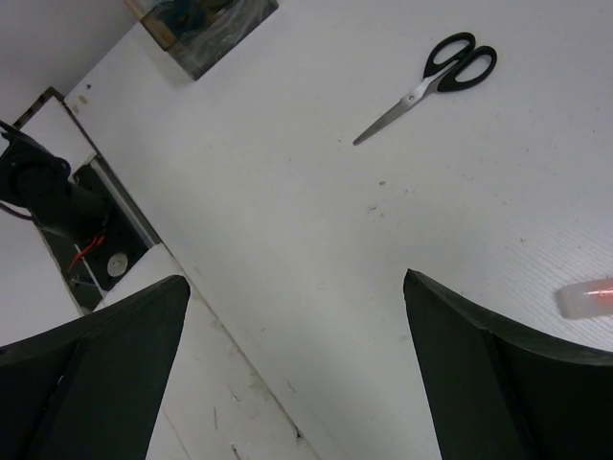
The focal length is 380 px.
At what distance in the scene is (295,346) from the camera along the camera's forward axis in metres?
0.337

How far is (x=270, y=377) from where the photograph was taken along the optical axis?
13.19 inches

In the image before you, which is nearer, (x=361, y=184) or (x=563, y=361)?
(x=563, y=361)

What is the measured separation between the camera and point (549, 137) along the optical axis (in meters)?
0.320

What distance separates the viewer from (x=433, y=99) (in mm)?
372

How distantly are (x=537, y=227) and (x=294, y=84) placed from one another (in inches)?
11.80

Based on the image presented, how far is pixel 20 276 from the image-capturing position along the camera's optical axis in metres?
0.500

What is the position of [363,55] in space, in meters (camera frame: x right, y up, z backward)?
(0.062, 0.200, -0.423)

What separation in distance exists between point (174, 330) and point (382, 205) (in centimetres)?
25.5

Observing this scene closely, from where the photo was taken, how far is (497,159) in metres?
0.329

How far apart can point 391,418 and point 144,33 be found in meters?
0.642

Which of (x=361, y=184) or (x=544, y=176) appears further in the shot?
(x=361, y=184)

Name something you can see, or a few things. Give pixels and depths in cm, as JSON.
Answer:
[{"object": "orange-pink highlighter", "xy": [586, 297], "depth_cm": 27.1}, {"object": "smoky dark container", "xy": [206, 29], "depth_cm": 46.5}]

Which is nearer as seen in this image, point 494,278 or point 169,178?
point 494,278

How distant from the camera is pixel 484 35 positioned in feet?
1.235

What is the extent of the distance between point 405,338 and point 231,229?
0.686ft

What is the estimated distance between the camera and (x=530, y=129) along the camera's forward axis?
32.8 cm

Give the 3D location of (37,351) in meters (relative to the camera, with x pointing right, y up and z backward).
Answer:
(-0.055, -0.024, -0.076)
